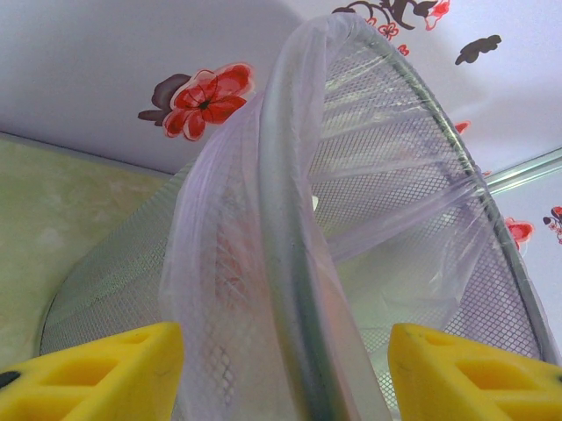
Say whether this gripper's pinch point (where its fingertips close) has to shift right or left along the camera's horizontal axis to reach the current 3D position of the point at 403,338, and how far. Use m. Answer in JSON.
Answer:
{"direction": "right", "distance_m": 0.028}

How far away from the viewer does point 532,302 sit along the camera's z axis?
0.245m

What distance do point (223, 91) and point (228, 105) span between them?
0.021 meters

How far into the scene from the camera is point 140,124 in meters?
0.340

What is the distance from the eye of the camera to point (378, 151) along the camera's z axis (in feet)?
0.859

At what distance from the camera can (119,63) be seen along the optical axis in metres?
0.271

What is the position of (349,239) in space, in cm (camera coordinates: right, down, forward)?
(5.7, 2.4, 28.4)

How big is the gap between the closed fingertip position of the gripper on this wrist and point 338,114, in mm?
178

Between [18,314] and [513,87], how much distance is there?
55.4 centimetres

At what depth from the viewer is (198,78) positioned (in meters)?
0.303

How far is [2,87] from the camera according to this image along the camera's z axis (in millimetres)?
268

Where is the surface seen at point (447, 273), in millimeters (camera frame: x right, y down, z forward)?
(132, 50, 272)

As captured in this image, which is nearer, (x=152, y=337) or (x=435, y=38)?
(x=152, y=337)

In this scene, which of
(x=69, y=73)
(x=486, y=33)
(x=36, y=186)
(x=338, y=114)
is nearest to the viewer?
(x=338, y=114)

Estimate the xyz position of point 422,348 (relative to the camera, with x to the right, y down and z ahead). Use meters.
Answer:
(0.030, 0.030, 0.074)

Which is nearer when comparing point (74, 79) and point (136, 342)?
point (136, 342)

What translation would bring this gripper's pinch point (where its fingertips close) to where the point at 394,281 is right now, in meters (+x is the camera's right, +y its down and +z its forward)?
(0.094, 0.030, 0.192)

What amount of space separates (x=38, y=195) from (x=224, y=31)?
21.1 cm

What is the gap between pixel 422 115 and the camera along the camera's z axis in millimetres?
249

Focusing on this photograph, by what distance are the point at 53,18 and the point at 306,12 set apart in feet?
0.584

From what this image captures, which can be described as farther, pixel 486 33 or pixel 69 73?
pixel 486 33

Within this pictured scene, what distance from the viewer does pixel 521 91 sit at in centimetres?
42.7

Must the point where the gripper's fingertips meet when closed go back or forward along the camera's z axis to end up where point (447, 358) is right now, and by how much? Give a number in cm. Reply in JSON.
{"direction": "back", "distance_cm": 2.6}

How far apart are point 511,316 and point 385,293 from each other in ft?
0.296

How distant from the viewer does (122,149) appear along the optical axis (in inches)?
14.45

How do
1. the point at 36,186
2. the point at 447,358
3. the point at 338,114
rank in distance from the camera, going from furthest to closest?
1. the point at 36,186
2. the point at 338,114
3. the point at 447,358

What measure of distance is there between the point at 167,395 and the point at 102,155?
345 mm
